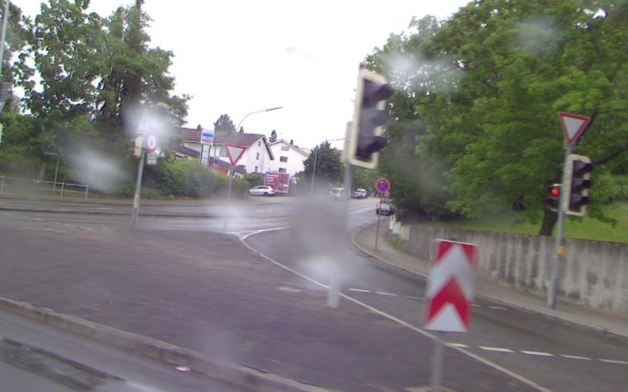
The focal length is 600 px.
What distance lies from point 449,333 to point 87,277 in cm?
576

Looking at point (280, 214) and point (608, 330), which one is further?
point (280, 214)

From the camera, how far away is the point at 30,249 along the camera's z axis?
36.7 ft

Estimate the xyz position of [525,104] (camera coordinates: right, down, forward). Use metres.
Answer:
(6.23, -2.64, 18.66)

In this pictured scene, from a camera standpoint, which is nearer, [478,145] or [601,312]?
[601,312]

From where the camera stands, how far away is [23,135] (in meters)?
41.9

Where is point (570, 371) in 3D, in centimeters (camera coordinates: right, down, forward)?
(328, 219, 809)

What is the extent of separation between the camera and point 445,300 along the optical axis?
5.22 meters

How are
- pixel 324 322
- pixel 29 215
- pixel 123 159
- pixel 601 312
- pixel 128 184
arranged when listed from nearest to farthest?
1. pixel 324 322
2. pixel 601 312
3. pixel 29 215
4. pixel 123 159
5. pixel 128 184

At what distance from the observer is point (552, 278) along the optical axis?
17129 mm

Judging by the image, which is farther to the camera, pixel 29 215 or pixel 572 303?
pixel 29 215

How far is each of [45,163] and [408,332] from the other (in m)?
38.3

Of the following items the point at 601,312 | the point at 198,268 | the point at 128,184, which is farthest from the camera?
the point at 128,184

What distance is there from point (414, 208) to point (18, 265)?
133 feet

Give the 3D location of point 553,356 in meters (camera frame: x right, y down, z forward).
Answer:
(3.39, 2.21, 8.94)

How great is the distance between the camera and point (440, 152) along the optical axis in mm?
24428

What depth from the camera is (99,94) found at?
4053cm

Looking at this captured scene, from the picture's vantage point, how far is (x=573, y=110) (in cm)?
1558

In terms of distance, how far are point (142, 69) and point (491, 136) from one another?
29189mm

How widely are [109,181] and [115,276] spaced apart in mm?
40372

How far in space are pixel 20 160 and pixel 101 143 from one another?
8655mm

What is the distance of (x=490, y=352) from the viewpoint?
8.41 m

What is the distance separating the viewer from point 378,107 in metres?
8.99
